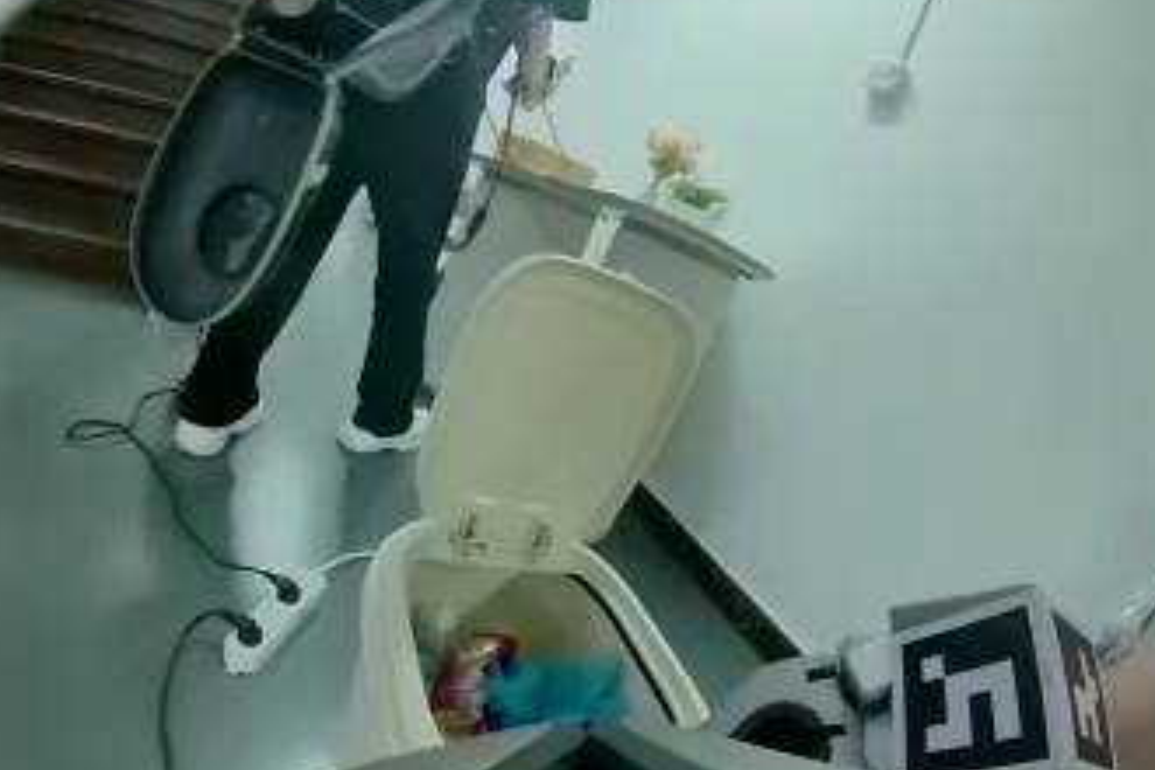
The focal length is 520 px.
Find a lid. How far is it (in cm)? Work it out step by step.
Position in the image: (568, 372)
Endpoints: (506, 506), (614, 275)
Apparent span = sqrt((614 - 506)**2 + (506 - 275)**2) = 255 px
Physical span ~ 20.5 cm
Depth = focal length * physical span / apparent span = 520 * 20.5 / 255 = 41.8 cm
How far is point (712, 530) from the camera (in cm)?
142.1
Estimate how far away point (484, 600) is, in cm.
50.5
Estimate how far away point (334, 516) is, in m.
1.014
